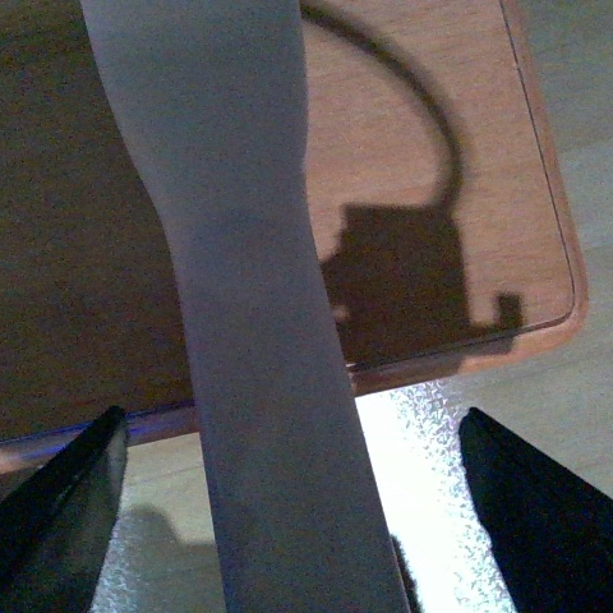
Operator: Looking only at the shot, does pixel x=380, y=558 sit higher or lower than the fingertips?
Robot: lower
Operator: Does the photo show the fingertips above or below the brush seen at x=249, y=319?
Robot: below
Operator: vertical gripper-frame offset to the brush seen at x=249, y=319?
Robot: 2.2cm up
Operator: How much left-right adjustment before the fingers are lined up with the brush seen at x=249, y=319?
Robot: 0.8cm to the left
